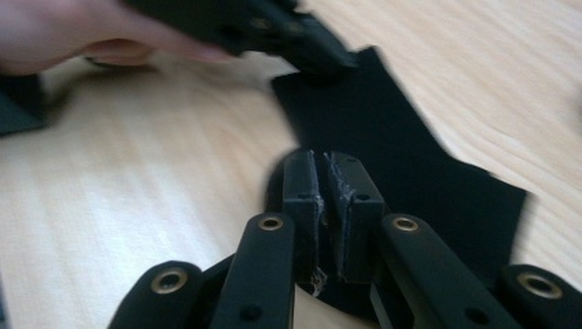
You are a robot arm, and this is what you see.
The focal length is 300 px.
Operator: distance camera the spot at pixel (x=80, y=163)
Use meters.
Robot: about 0.168 m
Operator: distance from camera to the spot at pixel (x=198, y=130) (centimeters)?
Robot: about 17.6 cm
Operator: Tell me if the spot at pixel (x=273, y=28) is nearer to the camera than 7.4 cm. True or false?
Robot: false
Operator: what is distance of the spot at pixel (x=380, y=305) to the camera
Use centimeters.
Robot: about 7.0 cm
